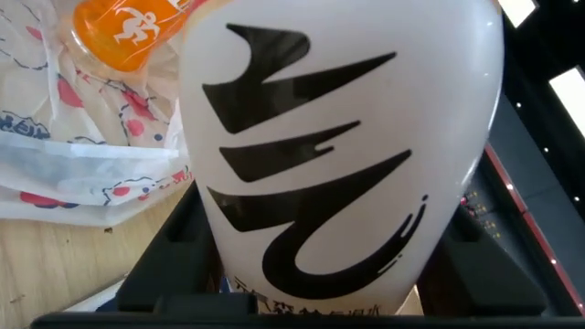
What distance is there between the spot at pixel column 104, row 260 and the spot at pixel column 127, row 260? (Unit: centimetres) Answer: 1.6 cm
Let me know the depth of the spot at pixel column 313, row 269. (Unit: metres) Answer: 0.069 m
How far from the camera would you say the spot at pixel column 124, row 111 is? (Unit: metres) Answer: 0.261 m
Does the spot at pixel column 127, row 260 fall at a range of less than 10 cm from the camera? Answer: no
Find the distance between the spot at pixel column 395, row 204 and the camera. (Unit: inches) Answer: 2.4 in
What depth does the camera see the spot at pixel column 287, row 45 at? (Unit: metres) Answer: 0.050 m
